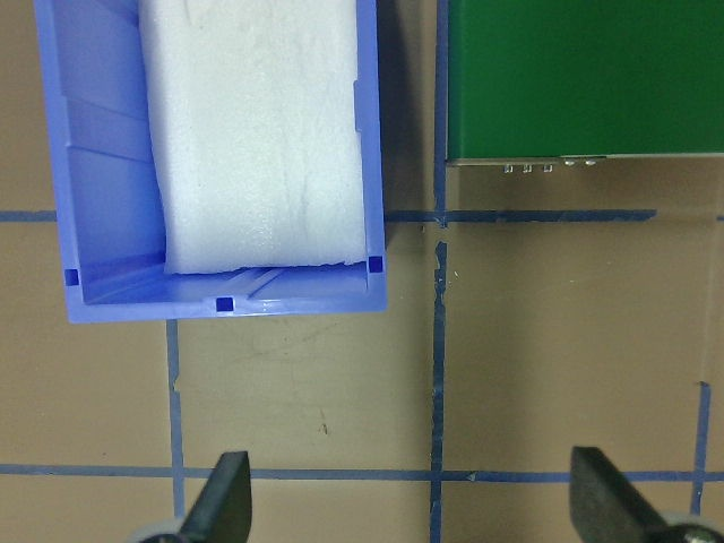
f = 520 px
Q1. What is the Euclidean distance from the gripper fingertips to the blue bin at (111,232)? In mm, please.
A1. 286

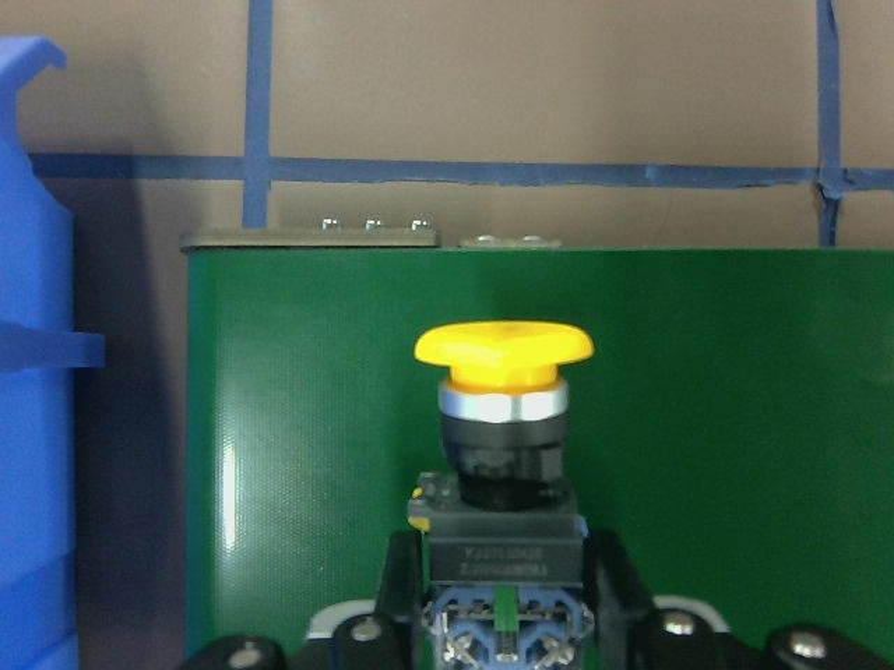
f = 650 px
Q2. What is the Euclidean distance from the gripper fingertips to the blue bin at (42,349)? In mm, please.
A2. 168

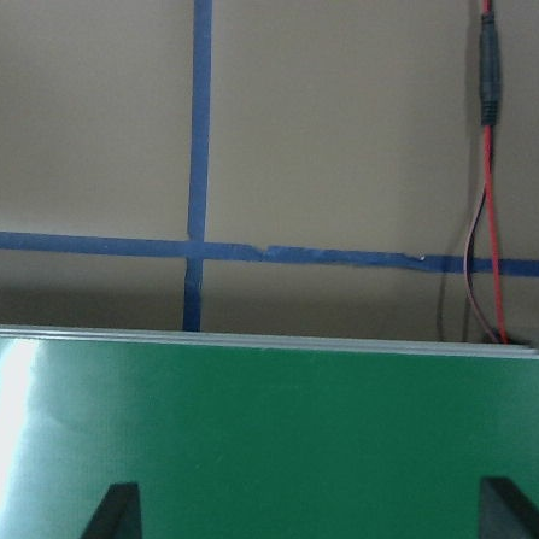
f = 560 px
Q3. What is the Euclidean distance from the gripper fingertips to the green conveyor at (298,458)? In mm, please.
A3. 106

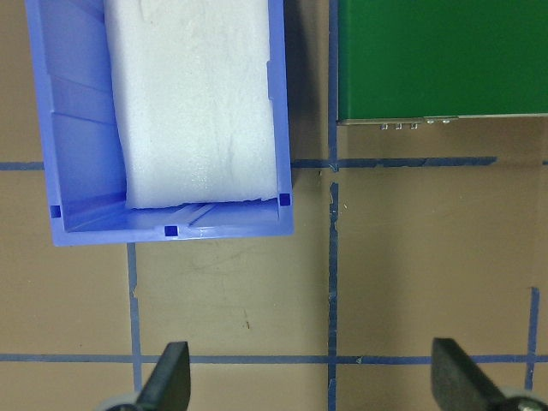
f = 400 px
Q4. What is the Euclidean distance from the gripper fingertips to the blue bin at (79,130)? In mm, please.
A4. 298

